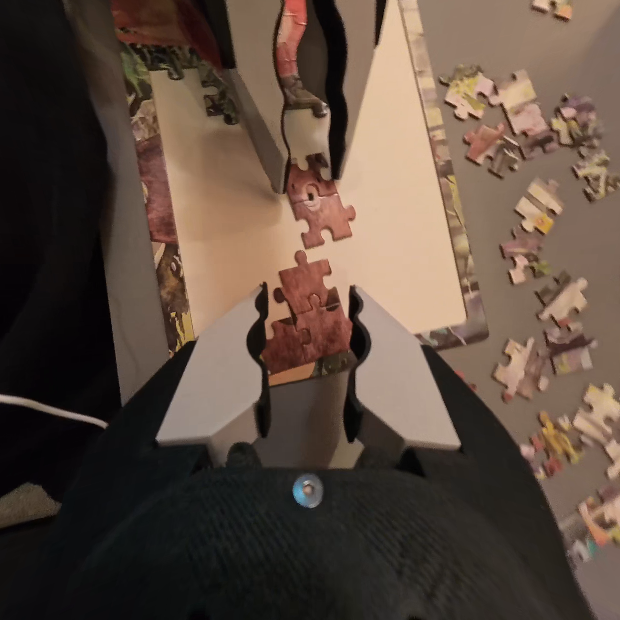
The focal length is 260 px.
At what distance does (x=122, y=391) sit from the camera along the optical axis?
0.514 feet

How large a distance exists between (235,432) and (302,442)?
11.6 cm

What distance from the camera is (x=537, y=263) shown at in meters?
0.196

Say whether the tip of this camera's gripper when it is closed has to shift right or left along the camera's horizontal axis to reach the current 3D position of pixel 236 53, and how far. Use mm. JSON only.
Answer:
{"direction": "left", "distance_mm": 32}

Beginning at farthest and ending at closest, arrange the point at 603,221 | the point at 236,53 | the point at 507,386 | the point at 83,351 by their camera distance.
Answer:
1. the point at 603,221
2. the point at 507,386
3. the point at 83,351
4. the point at 236,53

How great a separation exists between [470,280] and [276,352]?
0.488 ft

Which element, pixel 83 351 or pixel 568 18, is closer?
pixel 83 351

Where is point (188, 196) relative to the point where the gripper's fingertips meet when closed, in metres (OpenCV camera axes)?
(-0.079, -0.060, 0.017)

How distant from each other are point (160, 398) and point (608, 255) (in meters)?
0.314

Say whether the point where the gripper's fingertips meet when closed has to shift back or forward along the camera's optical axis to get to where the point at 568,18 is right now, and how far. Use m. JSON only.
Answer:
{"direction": "forward", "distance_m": 0.063}

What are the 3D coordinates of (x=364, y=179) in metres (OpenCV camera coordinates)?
(0.039, -0.093, 0.185)

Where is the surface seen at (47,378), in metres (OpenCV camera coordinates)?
(-0.138, 0.036, 0.137)

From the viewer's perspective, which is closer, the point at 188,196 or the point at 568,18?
the point at 188,196

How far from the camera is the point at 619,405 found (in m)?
0.195

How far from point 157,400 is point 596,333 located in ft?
0.951

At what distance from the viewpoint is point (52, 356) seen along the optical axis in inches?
5.46

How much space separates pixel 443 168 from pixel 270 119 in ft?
0.441

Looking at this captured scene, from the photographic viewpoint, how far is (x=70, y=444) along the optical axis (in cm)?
15.8

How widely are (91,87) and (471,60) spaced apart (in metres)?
0.273

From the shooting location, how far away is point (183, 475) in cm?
5.5

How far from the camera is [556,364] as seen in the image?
0.628ft

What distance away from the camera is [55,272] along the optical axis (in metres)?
0.138

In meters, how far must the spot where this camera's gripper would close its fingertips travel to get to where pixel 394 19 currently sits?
0.220

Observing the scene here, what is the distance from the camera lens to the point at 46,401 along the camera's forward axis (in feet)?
0.454

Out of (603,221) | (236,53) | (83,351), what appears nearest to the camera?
(236,53)

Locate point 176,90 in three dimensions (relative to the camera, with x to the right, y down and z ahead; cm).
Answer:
(-8.9, -14.7, 17.4)

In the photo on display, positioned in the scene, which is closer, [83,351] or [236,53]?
[236,53]
